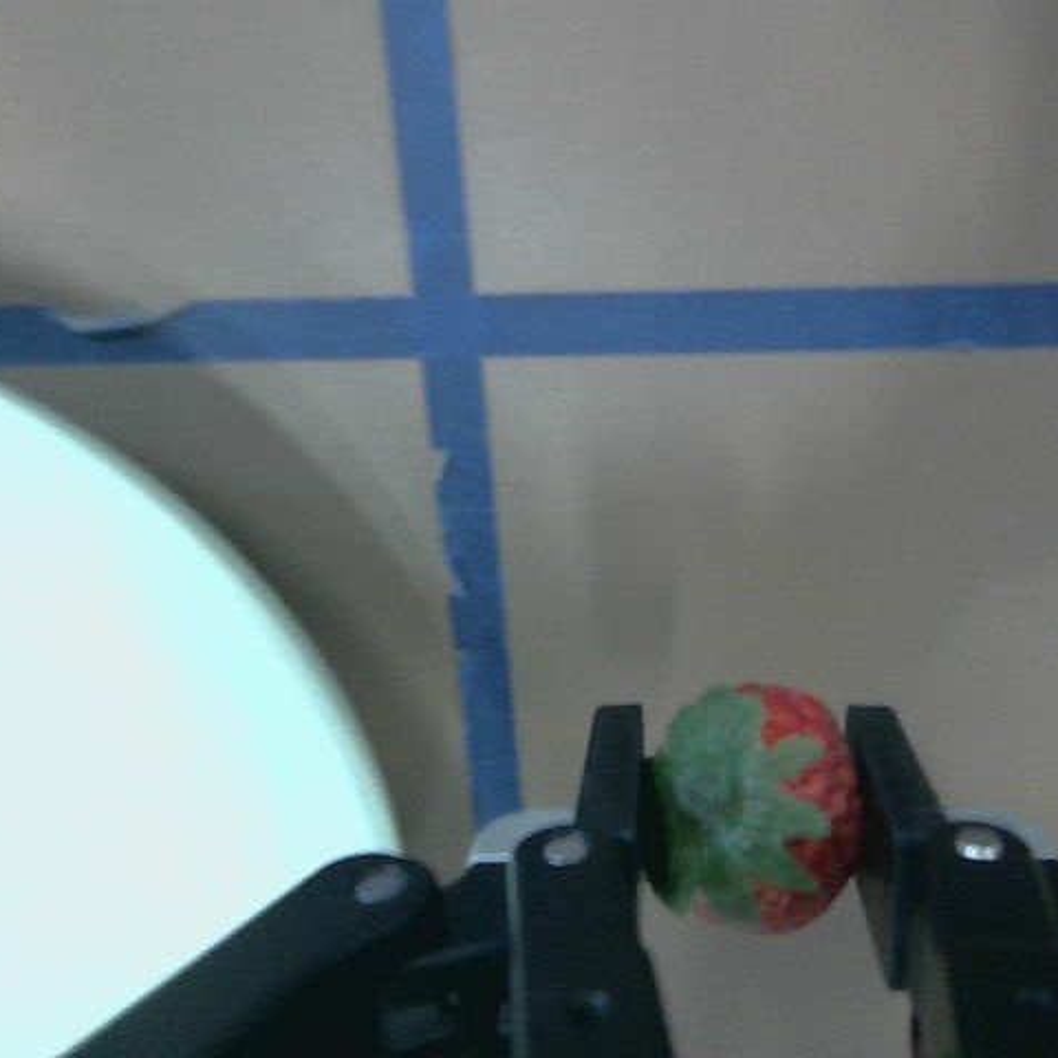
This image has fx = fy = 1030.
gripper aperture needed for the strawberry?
0.026 m
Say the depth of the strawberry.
0.127 m
